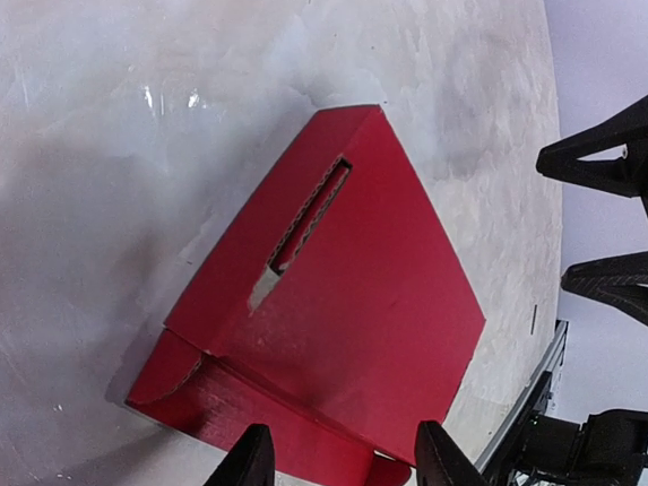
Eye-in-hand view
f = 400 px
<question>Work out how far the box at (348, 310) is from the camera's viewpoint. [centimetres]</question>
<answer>I'd say 10.6 centimeters.</answer>
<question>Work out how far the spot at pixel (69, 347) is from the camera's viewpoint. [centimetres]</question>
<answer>I'd say 7.7 centimeters.</answer>
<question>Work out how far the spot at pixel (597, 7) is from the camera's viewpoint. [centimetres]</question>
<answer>I'd say 32.8 centimeters.</answer>
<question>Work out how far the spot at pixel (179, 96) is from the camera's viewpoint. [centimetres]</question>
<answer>I'd say 9.1 centimeters.</answer>
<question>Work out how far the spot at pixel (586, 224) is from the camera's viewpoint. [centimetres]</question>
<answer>I'd say 43.3 centimeters.</answer>
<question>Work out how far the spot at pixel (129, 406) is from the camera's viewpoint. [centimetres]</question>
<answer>I'd say 8.8 centimeters.</answer>
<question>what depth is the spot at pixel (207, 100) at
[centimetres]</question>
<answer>That's 9.7 centimeters.</answer>
